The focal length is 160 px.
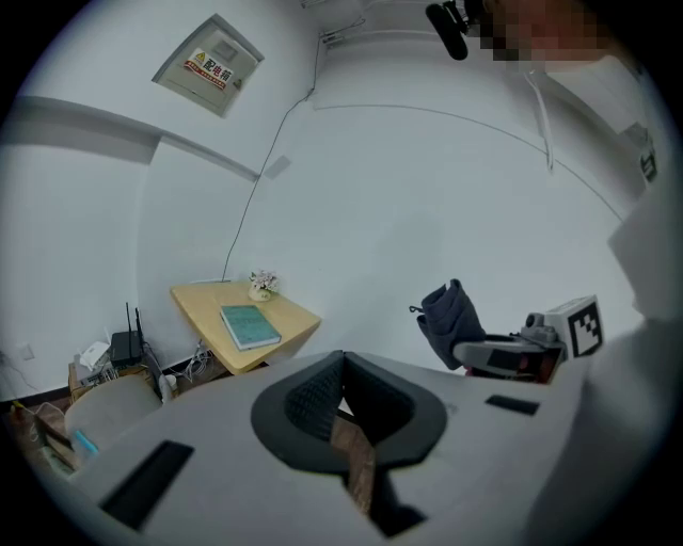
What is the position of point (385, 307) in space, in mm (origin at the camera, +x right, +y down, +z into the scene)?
(223, 177, 794)

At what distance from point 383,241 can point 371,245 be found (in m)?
0.064

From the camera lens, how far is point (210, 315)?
0.563 meters

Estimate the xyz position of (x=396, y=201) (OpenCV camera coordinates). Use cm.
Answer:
(27.4, -36.2, 75.0)

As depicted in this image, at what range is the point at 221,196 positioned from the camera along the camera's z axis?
2.703 feet

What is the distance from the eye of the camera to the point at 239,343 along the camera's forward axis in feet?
1.555

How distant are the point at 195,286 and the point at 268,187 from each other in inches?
33.60

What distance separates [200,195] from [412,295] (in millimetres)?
1287

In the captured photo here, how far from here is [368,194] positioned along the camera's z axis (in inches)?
31.74

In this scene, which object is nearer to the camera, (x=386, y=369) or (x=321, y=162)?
(x=386, y=369)

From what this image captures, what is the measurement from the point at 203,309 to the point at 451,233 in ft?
3.834

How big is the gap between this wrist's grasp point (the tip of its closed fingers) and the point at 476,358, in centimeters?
13.6

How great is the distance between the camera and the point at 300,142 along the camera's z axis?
969mm

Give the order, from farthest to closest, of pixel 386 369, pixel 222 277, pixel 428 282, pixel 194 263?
pixel 222 277
pixel 194 263
pixel 428 282
pixel 386 369

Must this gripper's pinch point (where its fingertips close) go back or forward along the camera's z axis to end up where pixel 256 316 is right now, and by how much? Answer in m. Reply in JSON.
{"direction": "forward", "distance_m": 0.544}

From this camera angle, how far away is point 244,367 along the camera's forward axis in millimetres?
416

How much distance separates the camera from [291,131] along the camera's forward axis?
0.945m

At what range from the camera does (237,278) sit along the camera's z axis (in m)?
1.142

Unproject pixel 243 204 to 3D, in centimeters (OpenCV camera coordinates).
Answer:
(-69.2, -48.7, 98.9)

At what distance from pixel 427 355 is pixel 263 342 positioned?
2.514 ft

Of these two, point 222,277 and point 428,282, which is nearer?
point 428,282

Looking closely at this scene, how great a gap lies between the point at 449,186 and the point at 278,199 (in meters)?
1.063

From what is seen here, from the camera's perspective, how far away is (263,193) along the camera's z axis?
1.075 m

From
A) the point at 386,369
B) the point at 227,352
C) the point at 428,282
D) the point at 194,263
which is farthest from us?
the point at 194,263

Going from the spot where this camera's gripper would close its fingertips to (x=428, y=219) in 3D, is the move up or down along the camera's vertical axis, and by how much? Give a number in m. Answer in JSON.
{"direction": "up", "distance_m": 0.309}

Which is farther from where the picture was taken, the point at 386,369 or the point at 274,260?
the point at 274,260

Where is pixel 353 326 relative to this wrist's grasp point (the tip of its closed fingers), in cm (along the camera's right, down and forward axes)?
(5.8, 24.7, 75.7)
